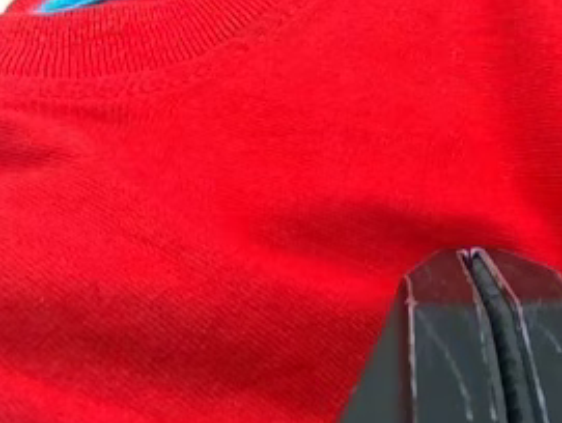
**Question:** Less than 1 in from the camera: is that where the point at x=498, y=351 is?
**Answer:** no

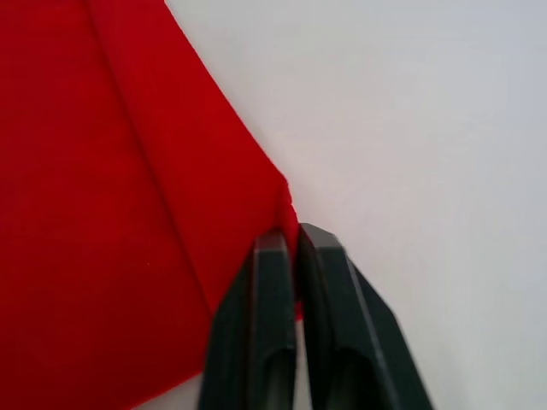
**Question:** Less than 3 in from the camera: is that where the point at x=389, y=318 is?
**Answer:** yes

